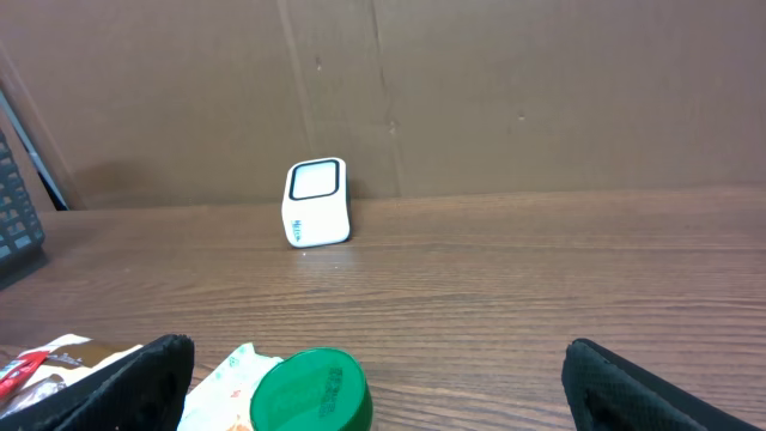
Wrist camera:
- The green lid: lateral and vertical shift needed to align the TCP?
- left by 1.5 in / down by 4.3 in
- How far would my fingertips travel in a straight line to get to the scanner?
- 17.3 in
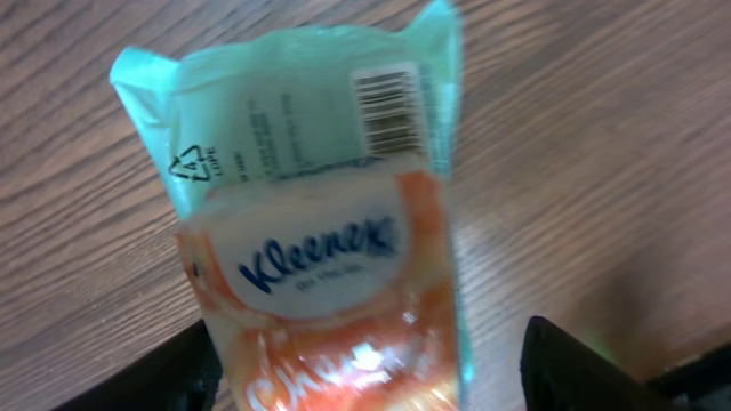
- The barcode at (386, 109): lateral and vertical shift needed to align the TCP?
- right by 0.2 in / up by 2.1 in
